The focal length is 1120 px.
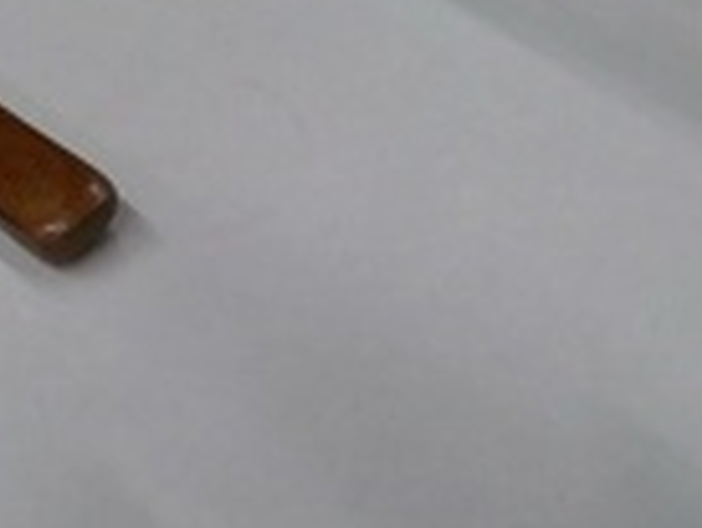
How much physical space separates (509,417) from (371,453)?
0.019 metres

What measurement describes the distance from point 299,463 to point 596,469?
38 mm

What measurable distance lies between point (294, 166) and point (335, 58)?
1.11 inches

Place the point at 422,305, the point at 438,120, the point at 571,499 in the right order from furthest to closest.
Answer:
the point at 438,120 > the point at 422,305 > the point at 571,499

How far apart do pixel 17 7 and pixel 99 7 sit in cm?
1.6

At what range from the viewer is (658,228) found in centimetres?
17.3

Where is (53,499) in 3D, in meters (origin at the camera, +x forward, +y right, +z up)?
(0.140, -0.039, -0.031)

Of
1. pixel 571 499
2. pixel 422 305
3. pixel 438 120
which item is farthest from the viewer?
pixel 438 120

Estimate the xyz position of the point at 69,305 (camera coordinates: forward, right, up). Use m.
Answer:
(0.162, -0.042, -0.006)

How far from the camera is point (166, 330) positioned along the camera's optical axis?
15.9cm

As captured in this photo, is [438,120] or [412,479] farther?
[438,120]

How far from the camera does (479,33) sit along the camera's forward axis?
205mm

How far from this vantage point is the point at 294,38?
0.671ft

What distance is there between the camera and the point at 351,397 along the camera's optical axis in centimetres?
15.1

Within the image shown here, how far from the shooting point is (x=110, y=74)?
0.198 m

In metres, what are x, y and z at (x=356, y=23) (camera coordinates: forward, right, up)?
(0.207, 0.000, 0.043)

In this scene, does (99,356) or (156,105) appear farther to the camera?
(156,105)

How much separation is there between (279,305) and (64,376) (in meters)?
0.033

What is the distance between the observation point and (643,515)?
0.457ft

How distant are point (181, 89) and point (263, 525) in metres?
0.087

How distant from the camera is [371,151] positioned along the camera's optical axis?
7.26 inches

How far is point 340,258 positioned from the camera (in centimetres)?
16.8
